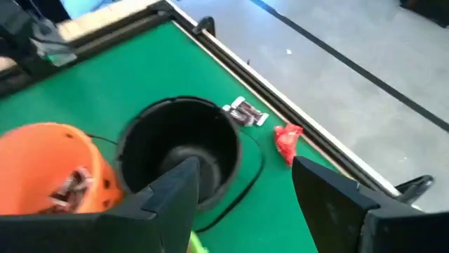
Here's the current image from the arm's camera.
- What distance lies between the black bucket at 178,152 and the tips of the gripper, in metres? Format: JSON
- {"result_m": 0.346}
